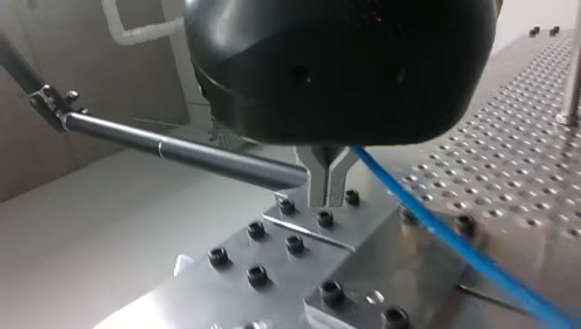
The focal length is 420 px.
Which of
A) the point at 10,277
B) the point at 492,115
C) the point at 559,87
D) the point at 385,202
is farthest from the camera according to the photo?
the point at 10,277

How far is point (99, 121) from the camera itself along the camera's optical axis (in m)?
0.601

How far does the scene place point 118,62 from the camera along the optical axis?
7.674 feet

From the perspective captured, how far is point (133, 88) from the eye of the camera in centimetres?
243.5

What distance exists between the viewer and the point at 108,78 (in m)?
2.316

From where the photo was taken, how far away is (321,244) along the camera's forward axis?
9.04 inches

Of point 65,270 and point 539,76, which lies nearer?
point 539,76

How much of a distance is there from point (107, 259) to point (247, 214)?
54.1cm

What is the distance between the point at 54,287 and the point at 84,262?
0.133 meters

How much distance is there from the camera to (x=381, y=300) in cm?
17.9

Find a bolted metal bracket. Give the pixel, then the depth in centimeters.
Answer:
(274,261), 22.1 centimeters

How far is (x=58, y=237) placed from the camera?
5.578 ft

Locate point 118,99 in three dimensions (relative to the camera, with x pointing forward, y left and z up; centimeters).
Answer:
(237.8, 100.6, 44.5)

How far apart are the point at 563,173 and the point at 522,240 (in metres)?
0.088

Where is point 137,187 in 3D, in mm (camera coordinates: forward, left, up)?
(2051, 774, -47)

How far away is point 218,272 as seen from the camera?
218 mm

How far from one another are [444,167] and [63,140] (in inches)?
91.96

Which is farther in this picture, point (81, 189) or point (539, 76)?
point (81, 189)
